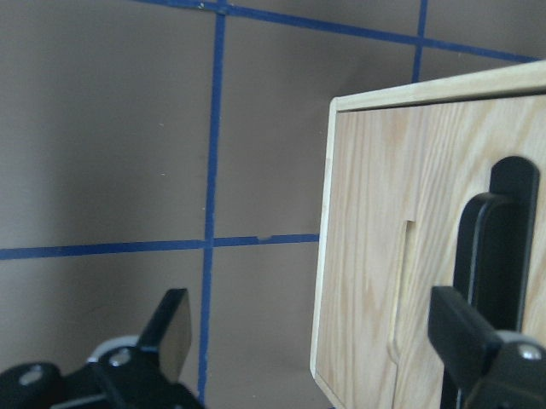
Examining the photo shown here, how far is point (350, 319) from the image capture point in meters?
0.409

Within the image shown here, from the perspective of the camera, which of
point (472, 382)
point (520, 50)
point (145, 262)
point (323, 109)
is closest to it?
point (472, 382)

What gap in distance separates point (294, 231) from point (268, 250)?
3.8 cm

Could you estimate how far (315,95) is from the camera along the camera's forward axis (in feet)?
1.447

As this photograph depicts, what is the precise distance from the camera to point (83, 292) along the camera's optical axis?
15.37 inches

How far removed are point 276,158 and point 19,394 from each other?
0.365 m

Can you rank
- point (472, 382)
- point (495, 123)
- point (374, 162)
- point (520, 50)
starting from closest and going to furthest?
point (472, 382), point (495, 123), point (374, 162), point (520, 50)

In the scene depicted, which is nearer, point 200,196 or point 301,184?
point 200,196

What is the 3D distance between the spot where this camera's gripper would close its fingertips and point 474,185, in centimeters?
15.7

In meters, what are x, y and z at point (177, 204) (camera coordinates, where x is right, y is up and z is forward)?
(-0.105, -0.001, 0.408)

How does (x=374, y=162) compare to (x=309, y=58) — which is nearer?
(x=374, y=162)

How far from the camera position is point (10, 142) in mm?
348

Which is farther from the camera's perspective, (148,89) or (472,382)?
(148,89)

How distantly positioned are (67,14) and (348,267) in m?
0.350

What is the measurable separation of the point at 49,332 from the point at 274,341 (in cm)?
23.9

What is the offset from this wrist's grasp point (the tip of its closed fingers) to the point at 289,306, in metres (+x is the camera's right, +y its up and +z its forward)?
(0.000, -0.085, 0.317)

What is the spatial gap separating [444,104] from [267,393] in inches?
15.26

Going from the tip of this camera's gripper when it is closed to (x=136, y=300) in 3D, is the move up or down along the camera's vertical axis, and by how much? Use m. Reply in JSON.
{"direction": "down", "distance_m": 0.061}

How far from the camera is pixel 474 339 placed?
0.363 feet

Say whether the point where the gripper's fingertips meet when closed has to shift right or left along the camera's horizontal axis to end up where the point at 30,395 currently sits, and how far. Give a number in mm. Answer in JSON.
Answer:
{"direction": "left", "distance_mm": 66}

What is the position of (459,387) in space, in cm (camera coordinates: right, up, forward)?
(5.4, -5.6, 12.0)

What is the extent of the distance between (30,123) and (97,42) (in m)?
0.094

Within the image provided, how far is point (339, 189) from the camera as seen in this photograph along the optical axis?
42.8cm

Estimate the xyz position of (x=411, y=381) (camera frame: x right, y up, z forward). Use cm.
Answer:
(10.5, -14.2, 31.7)

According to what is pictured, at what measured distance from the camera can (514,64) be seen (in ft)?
1.763

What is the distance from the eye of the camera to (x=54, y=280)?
0.379 meters

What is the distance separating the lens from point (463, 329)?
11.7 cm
